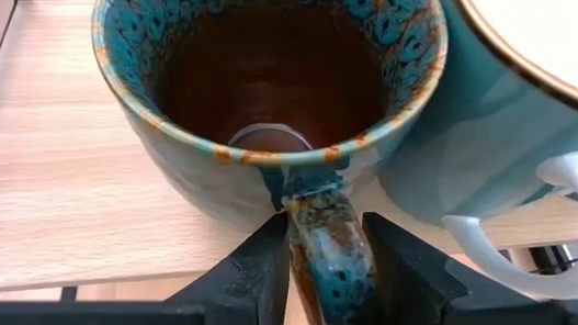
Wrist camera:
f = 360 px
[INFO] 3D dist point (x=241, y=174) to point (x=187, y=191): 4 cm
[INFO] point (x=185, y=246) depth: 18 cm
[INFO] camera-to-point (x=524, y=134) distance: 10 cm
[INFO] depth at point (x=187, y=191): 11 cm
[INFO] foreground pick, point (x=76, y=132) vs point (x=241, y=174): point (x=241, y=174)
